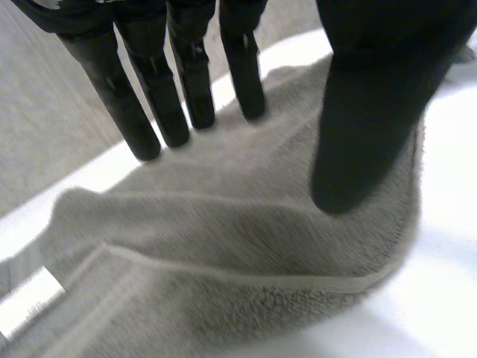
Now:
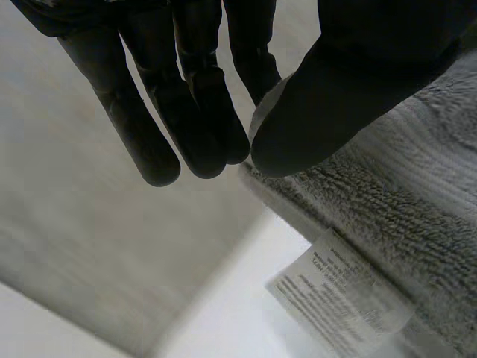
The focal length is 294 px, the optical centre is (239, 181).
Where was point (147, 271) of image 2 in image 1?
out of view
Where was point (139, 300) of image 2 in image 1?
out of view
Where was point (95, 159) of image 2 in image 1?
out of view
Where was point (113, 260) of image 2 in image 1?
out of view
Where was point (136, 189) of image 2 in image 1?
out of view
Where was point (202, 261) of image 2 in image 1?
out of view
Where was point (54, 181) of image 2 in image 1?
out of view
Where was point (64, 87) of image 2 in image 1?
out of view
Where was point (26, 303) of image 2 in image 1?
out of view
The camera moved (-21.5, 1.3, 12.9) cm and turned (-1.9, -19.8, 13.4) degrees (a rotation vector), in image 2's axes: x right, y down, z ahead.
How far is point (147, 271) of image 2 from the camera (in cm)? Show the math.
In image 1: out of view, so can't triangulate
Depth by eye ≈ 59.6 cm
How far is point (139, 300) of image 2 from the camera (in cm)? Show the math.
In image 1: out of view, so can't triangulate
Depth by eye ≈ 59.6 cm
